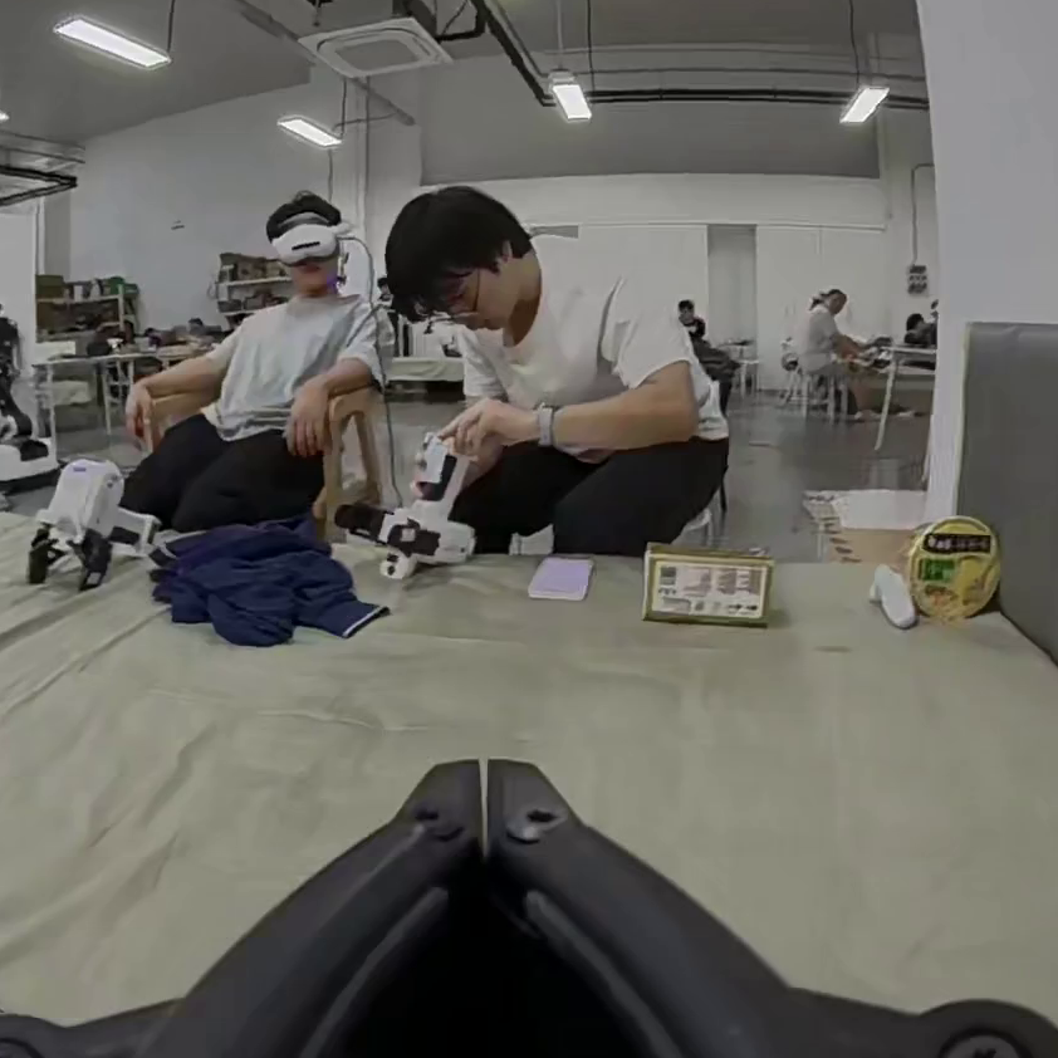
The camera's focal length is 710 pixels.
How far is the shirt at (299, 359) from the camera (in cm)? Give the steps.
True size: about 41.7 cm
Edges: (221, 386), (376, 334)
Size in the image = sqrt((376 - 221)^2 + (386 - 334)^2) = 163 px
Distance from the camera = focal length * true size / size in the image = 710 * 41.7 / 163 = 181.6 cm
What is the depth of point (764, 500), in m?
3.451
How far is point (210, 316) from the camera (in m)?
9.547
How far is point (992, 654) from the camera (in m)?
0.675
